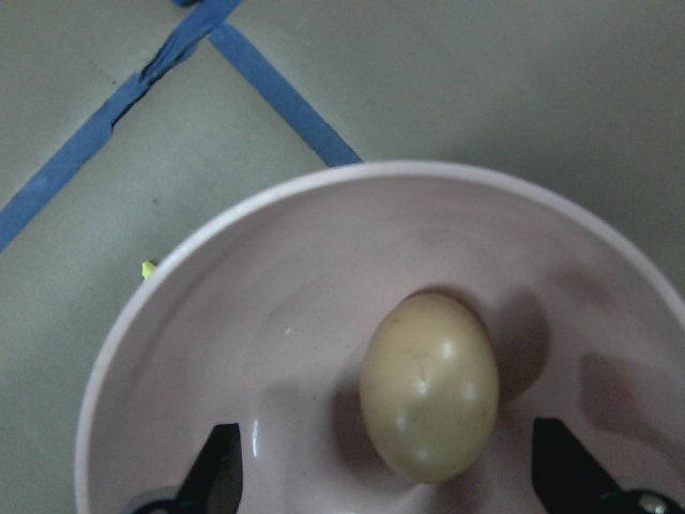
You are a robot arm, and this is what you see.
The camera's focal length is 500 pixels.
Q1. What depth does the camera see the egg located at x=428, y=388 at? No need to be exact.
A1. Estimated at 14 centimeters.

Q2. Compute the depth of the surface at x=470, y=472 in camera coordinates. No need to be exact.
A2. Looks like 17 centimeters.

Q3. For this image, determine the depth of the surface at x=345, y=137. No need to be exact.
A3. Somewhere near 17 centimeters.

